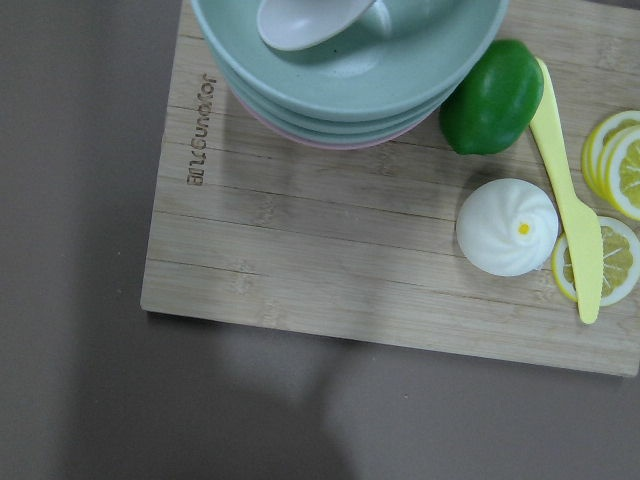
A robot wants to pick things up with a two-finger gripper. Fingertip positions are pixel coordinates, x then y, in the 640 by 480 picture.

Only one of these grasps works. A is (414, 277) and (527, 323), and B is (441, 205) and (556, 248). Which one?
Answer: B

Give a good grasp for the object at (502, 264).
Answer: [[497, 290], [501, 164]]

